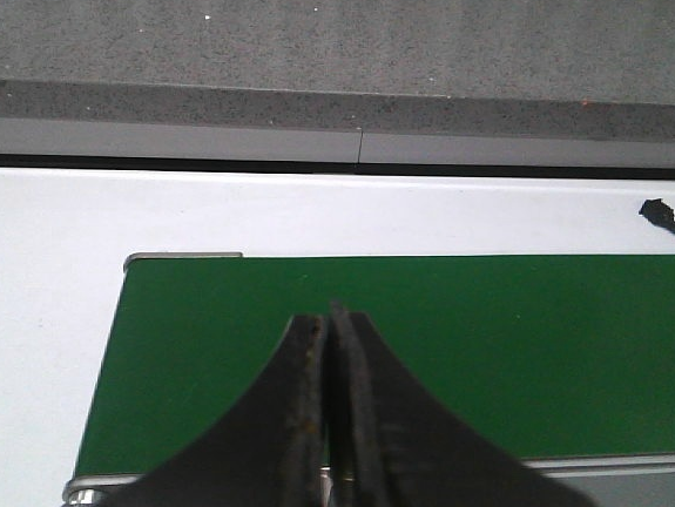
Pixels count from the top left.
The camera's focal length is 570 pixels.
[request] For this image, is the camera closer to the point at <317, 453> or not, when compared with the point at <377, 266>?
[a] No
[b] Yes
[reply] b
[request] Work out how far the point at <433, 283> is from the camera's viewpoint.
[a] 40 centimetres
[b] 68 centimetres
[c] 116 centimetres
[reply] a
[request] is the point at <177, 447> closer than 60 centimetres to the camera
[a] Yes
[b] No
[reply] a
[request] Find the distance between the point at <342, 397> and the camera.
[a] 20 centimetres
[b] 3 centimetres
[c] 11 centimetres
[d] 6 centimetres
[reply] c
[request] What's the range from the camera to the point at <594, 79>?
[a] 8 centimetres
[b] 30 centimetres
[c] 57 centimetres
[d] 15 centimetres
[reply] c
